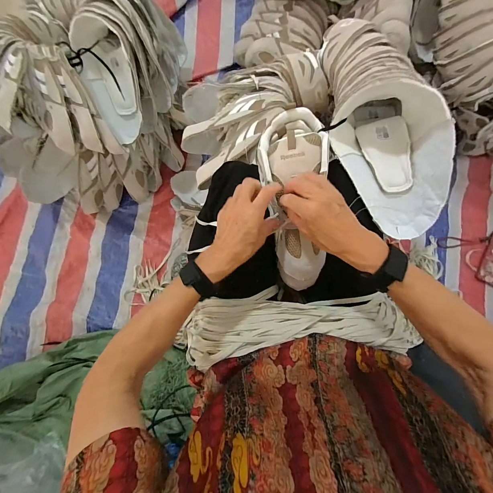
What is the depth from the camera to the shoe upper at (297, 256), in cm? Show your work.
Opposite edges: (295, 107), (295, 290)
Real size across the view ≈ 28.5 cm
Size in pixels = 290 - 107 = 183 px
Focal length ≈ 260 px
Distance from the camera = focal length · real size / size in pixels = 260 · 28.5 / 183 = 40.5 cm
